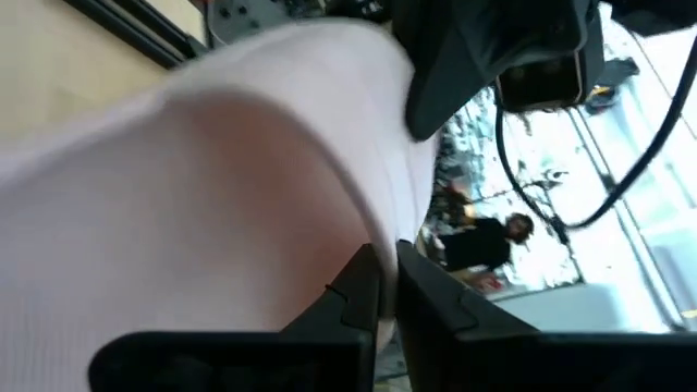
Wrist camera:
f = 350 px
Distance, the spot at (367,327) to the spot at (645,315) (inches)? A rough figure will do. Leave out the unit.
153
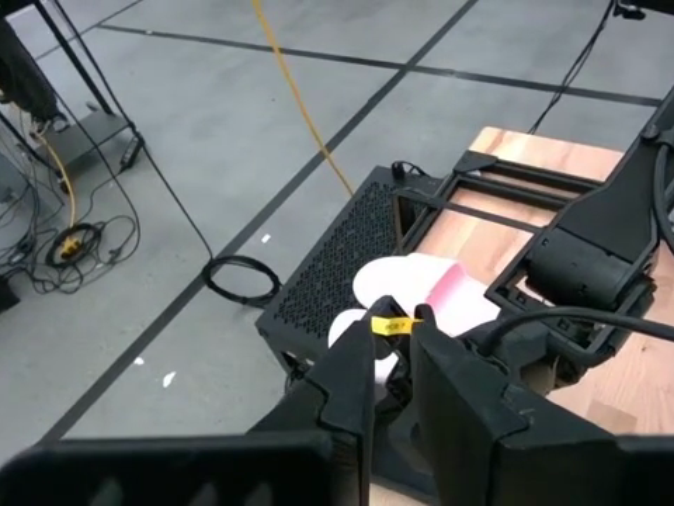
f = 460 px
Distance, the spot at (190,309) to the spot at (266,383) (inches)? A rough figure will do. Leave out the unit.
21
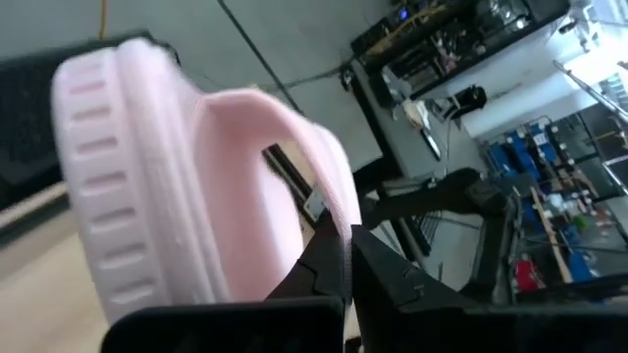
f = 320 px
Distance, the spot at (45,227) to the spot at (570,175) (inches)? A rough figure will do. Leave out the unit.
225
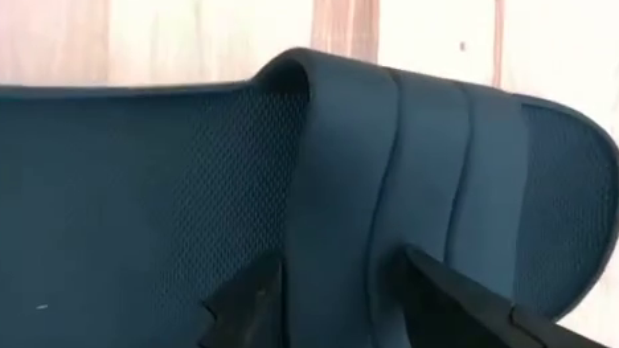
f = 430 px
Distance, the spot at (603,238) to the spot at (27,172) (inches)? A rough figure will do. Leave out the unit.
7
